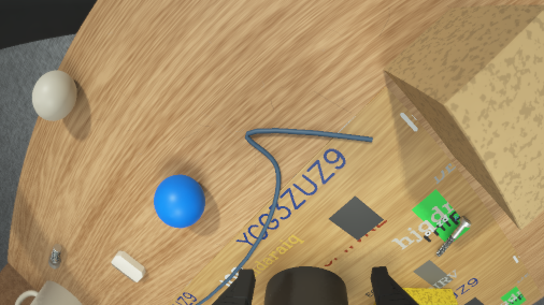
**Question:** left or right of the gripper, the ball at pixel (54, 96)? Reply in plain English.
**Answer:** Left, judging by the image.

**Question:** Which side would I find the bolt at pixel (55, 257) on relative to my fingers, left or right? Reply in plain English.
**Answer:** Confirmed: left.

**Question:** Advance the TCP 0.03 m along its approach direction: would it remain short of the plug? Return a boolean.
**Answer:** true

